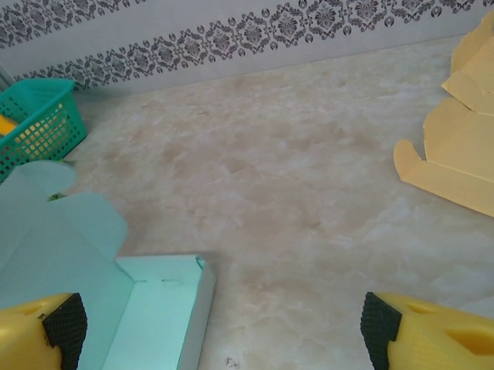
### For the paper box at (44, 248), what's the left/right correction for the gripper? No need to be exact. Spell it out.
Left by fifteen centimetres

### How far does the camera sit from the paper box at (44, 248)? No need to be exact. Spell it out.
Twenty-seven centimetres

